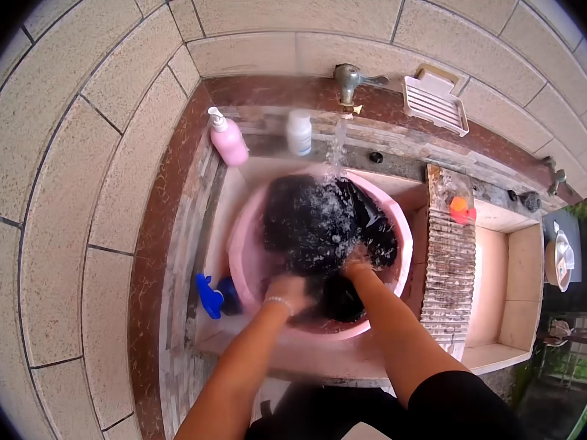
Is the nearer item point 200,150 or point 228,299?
point 200,150

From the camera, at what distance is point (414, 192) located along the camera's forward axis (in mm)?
607

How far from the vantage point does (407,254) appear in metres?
0.48

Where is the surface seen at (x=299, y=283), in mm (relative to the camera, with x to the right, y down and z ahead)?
(12, 135, 470)

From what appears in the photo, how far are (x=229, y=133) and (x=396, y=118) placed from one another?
357 mm

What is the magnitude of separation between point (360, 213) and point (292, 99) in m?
0.30

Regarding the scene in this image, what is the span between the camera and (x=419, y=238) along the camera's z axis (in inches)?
26.89

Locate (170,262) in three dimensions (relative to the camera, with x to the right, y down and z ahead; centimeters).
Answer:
(-24.7, 8.3, 40.1)

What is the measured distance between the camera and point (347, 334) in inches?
18.01

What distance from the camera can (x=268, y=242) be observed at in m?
0.49

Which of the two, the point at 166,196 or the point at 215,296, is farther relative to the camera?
the point at 215,296

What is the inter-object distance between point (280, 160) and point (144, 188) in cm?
37.0

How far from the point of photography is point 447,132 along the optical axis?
15.65 inches

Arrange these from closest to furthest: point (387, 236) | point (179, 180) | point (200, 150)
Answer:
point (179, 180)
point (200, 150)
point (387, 236)

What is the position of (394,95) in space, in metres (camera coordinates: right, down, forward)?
(0.187, -0.238, 0.348)

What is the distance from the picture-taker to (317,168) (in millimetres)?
555

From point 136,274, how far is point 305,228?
350mm

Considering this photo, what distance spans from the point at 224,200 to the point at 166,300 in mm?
284

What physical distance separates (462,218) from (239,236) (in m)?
0.55

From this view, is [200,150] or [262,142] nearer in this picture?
[200,150]

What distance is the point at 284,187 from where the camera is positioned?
19.86 inches

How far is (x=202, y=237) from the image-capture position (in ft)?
1.68

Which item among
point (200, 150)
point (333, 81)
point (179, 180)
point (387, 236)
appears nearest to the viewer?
point (333, 81)
